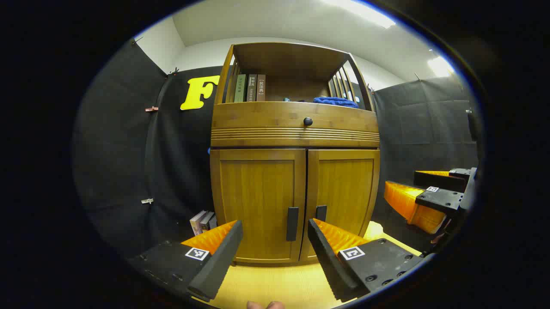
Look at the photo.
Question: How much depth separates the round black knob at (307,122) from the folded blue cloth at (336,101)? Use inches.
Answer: 4 in

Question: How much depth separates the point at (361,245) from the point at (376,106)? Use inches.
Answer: 38 in

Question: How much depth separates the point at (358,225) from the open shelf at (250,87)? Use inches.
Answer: 8 in

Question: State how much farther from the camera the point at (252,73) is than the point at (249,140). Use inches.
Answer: 13 in

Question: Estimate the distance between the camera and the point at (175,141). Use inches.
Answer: 30 in

